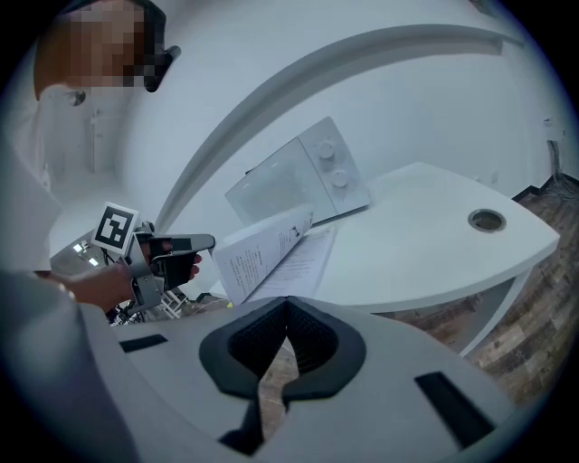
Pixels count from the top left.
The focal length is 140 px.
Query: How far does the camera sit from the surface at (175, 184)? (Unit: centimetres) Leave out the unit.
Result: 101.6
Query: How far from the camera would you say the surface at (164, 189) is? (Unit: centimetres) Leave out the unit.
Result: 108.3
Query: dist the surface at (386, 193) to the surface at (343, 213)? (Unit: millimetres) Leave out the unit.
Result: 152
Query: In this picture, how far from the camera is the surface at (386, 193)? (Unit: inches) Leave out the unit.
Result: 14.2
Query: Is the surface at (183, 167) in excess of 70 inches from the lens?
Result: no
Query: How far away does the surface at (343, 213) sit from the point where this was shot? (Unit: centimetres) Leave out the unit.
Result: 40.4
